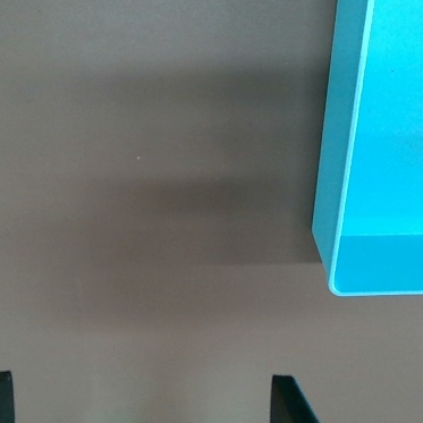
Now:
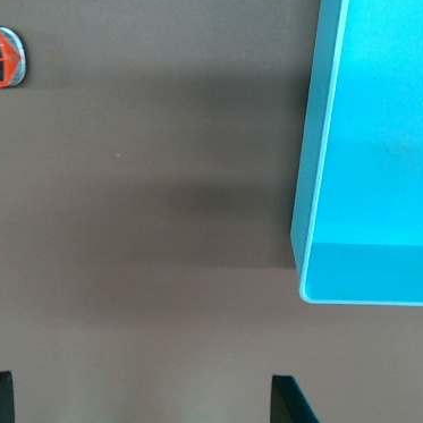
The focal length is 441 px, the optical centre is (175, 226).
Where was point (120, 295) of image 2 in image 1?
[143, 297]
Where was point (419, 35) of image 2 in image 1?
out of view
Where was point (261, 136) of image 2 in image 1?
[281, 133]
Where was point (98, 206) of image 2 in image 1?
[119, 210]
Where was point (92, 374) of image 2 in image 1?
[116, 378]
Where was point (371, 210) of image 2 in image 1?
[391, 201]
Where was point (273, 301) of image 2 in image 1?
[296, 296]
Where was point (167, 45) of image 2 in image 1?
[185, 46]
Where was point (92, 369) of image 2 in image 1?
[116, 372]
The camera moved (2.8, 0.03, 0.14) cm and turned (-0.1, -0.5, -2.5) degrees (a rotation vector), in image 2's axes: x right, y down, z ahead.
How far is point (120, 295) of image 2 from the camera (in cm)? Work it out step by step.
Match in image 1: (143, 297)
Lens distortion: small
Without the rotation = (143, 297) rotated by (0.1, 0.5, 2.5) degrees = (144, 295)
Parallax in x = 144 - 120 = 24 px
Pixels from centre = 144 - 175 = -31 px
Depth = (focal length * move right - pixels from centre * move ahead) / parallax = (441 * 2.8 - (-31) * 0.14) / 24 = (1234.8 - (-4.34)) / 24 = 1239.14 / 24 = 51.6 cm
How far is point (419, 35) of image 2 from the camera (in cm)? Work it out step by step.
Match in image 1: out of view, so can't triangulate
Depth by eye: about 38.2 cm
